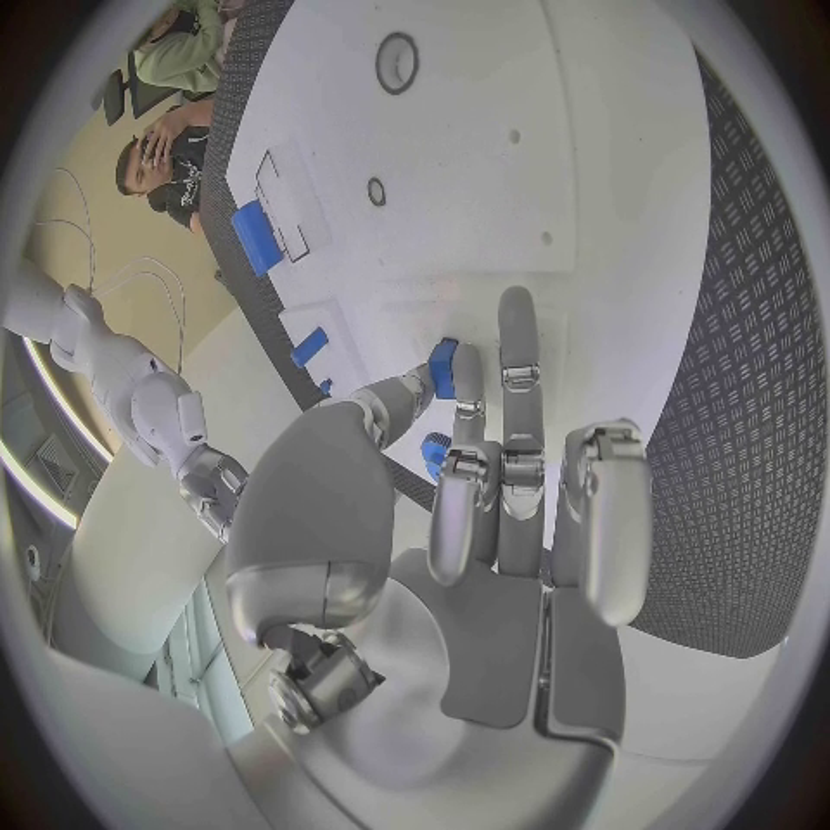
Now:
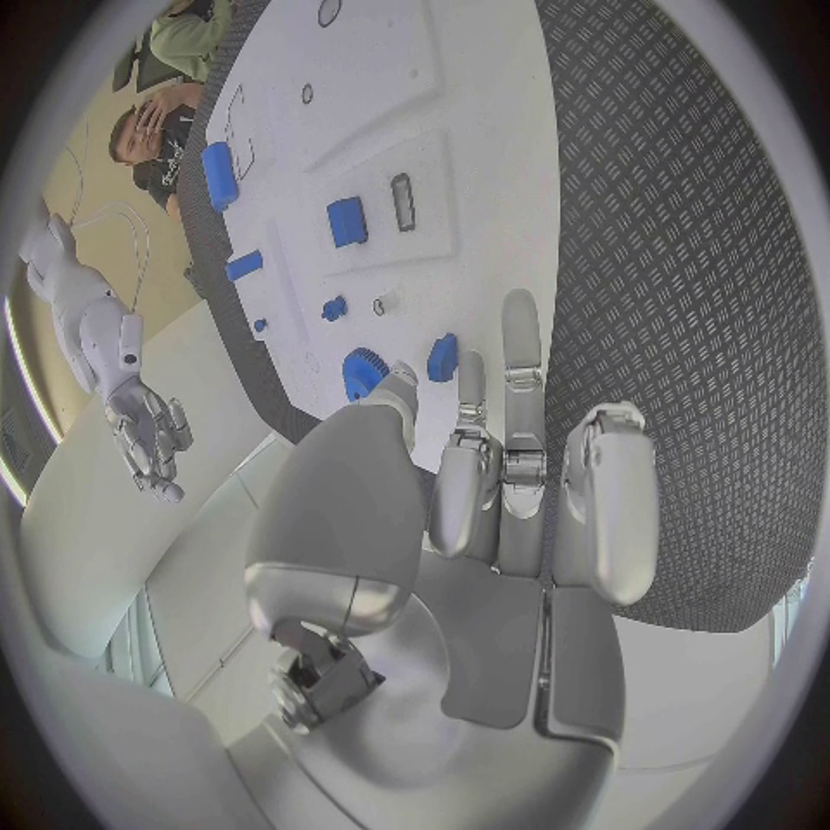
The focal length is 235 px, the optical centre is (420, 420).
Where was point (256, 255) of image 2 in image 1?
[319, 333]
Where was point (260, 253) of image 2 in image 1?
[323, 331]
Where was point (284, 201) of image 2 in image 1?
[349, 290]
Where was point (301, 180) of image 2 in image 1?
[373, 282]
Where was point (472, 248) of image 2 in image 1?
[574, 418]
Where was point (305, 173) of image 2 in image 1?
[378, 278]
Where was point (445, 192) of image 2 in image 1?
[559, 376]
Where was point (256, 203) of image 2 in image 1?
[309, 275]
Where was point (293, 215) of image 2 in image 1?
[363, 308]
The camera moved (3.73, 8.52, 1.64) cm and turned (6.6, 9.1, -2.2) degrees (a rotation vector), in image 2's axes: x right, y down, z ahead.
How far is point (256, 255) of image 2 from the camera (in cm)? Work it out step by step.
Same point in image 1: (319, 333)
Lens distortion: too large to triangulate
Depth ≈ 18.0 cm
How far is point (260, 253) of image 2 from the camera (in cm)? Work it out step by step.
Same point in image 1: (323, 331)
Lens distortion: too large to triangulate
Depth ≈ 18.3 cm
